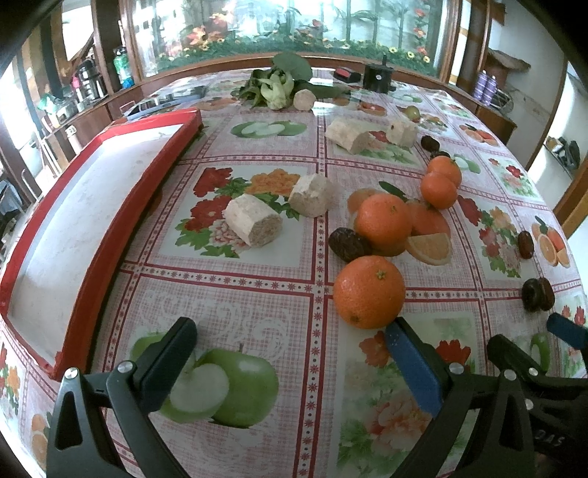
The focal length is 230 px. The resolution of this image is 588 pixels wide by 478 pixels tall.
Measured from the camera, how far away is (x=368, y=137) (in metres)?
0.190

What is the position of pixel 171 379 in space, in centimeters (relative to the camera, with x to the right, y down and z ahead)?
(-5.1, 5.4, 7.6)

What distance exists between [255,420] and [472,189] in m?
0.284

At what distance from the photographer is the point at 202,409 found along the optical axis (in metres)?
0.087

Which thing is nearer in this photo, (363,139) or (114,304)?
(114,304)

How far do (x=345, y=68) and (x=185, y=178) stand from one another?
443 millimetres

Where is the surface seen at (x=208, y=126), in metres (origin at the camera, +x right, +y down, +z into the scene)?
(-0.105, -0.163, 0.243)

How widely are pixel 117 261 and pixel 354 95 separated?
0.423 metres

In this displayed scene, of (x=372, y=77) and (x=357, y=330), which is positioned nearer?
(x=357, y=330)

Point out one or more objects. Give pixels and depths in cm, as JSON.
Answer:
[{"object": "dark date", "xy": [347, 245], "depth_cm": 12.5}, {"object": "red-rimmed tray", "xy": [103, 206], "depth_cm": 16.5}, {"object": "table", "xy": [257, 294], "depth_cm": 12.3}]

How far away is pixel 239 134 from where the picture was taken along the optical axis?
0.223 metres

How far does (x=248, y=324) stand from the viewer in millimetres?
114

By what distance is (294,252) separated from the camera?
138 millimetres

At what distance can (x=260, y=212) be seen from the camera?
0.410 feet

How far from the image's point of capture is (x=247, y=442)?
0.078m

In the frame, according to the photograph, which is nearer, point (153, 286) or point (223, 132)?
point (153, 286)

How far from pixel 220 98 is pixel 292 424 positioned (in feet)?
1.424

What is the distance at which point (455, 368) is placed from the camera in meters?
0.060
